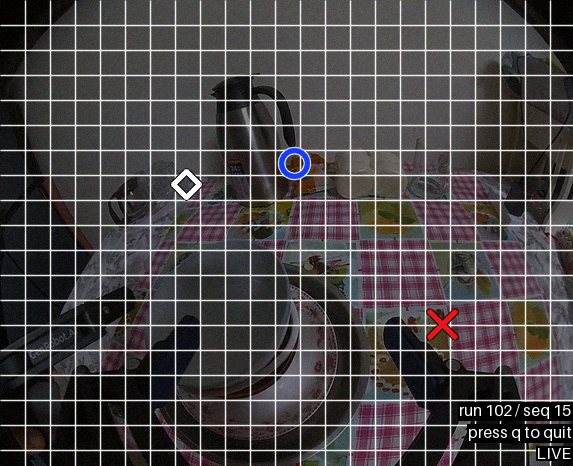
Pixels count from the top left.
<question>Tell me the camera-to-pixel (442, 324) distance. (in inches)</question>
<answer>About 9.0 inches</answer>
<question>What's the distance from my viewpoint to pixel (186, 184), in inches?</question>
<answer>About 24.3 inches</answer>
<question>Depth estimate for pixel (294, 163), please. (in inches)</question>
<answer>About 19.4 inches</answer>
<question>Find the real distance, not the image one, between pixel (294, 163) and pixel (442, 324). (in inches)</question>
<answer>About 17.6 inches</answer>
